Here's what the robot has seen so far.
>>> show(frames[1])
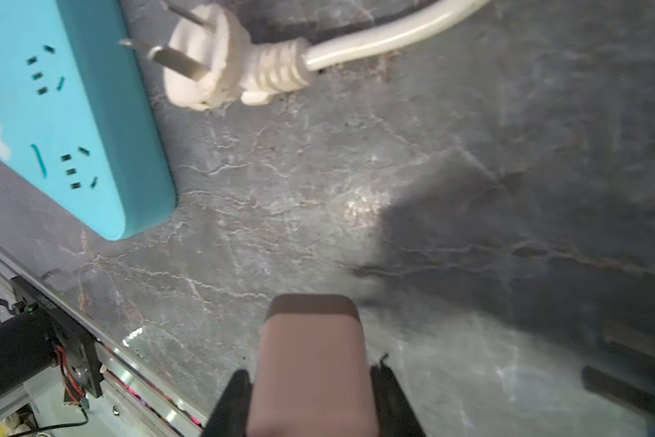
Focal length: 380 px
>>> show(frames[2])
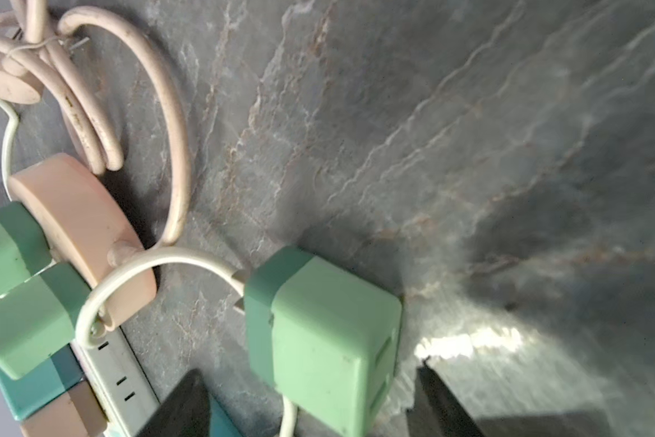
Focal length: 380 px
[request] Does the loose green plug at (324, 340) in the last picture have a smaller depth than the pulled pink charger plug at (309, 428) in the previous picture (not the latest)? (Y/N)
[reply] N.
